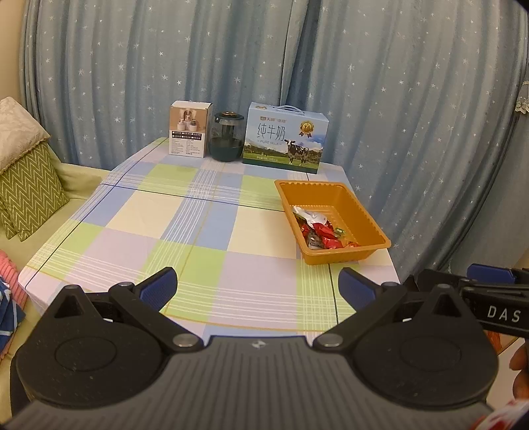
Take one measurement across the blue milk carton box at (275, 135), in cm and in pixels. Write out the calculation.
Real size ≈ 27.4 cm
Endpoints: (246, 131), (324, 143)
Apparent size = √((324 - 246)² + (143 - 131)²) = 79 px
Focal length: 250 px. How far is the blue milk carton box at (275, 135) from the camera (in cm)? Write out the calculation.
Depth = focal length · real size / apparent size = 250 · 27.4 / 79 = 86.7 cm
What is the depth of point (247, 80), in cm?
95.3
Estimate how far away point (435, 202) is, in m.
1.082
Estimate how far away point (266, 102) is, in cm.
89.7
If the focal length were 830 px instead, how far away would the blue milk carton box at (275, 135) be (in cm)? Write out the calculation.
Depth = focal length · real size / apparent size = 830 · 27.4 / 79 = 287.9 cm
